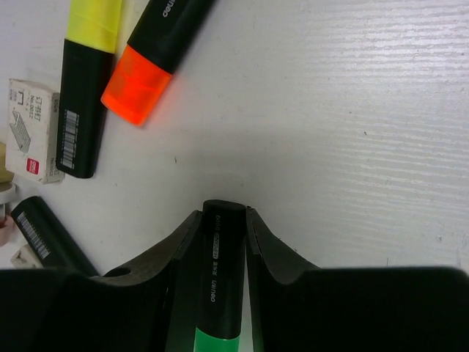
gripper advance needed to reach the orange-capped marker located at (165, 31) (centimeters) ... 5.5
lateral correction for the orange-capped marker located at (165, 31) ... left
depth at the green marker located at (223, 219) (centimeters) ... 14.1
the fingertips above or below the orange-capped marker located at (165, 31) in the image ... below
